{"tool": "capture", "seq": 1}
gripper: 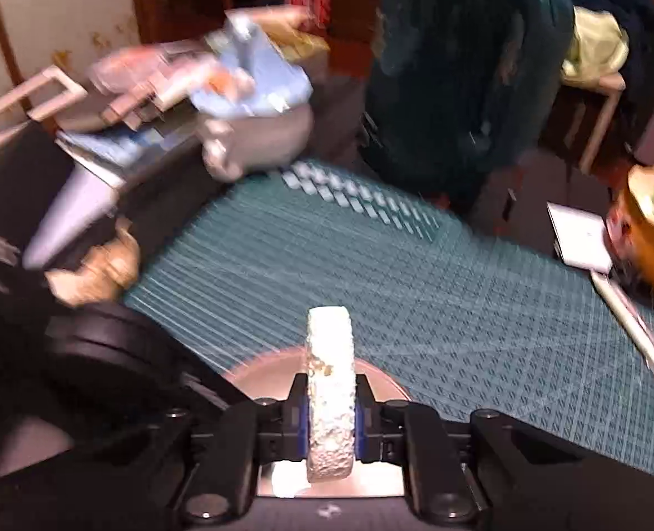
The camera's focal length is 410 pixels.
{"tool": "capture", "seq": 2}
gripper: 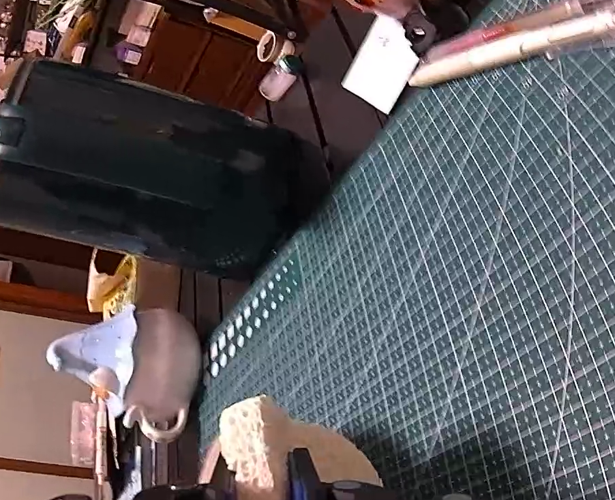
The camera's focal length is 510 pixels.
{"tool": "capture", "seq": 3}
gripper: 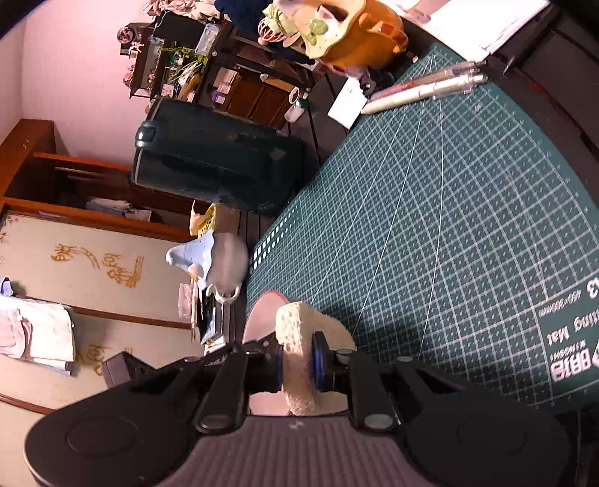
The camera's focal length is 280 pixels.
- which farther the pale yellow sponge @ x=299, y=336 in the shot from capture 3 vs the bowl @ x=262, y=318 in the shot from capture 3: bowl
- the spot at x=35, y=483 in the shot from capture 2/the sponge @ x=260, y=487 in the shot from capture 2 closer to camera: sponge @ x=260, y=487 in the shot from capture 2
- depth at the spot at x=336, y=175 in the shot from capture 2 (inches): 14
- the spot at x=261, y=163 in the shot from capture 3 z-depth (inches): 12
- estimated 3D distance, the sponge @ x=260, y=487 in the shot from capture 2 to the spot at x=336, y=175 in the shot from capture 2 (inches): 11
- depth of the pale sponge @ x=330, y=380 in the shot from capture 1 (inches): 4
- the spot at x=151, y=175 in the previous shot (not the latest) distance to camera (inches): 12
